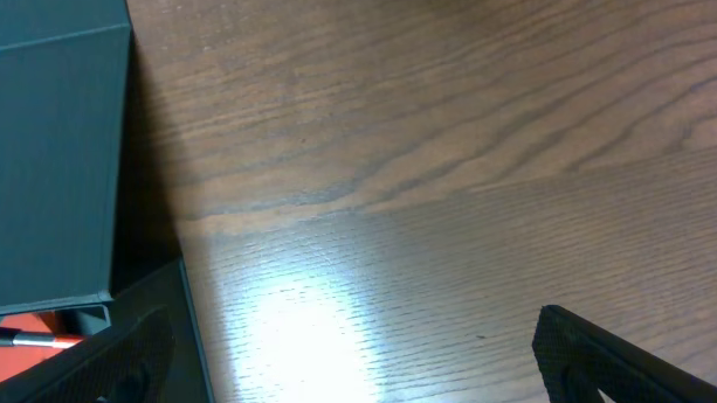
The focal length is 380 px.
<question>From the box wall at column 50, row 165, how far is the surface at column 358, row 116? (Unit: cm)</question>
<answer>19.6 centimeters</answer>
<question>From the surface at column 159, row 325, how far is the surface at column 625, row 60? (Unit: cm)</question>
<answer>30.1 centimeters</answer>
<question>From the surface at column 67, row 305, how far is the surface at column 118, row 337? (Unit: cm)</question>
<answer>17.2 centimeters</answer>
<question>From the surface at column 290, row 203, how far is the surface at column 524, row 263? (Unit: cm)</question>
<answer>17.3 centimeters</answer>
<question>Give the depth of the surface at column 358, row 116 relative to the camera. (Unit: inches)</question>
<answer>10.3 inches</answer>
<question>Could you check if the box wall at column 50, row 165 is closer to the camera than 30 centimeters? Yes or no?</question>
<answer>yes</answer>
